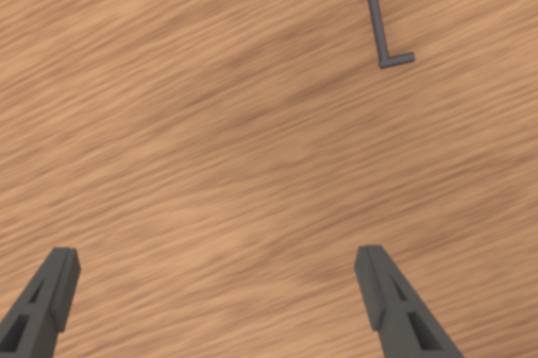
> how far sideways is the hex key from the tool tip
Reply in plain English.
Laterally, the hex key lies away from the gripper tips by 6.8 centimeters right.
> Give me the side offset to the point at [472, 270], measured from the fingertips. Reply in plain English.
The sideways correction needed to align the end effector with the point at [472, 270] is 11.0 centimeters right.
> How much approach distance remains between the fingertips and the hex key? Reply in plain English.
Depth-wise, along the approach, the hex key lies in front of the fingers by 11.7 centimeters.
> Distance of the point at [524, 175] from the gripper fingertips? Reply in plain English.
Distance from the fingertips to the point at [524, 175]: 15.7 centimeters.
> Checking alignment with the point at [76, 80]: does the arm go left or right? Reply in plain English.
The point at [76, 80] lies to the gripper's left.
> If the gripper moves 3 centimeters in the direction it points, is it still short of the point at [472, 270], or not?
Yes.
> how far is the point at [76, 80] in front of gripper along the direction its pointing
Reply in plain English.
Moving straight along its axis, the tool tip reaches the level of the point at [76, 80] after 12.4 centimeters.
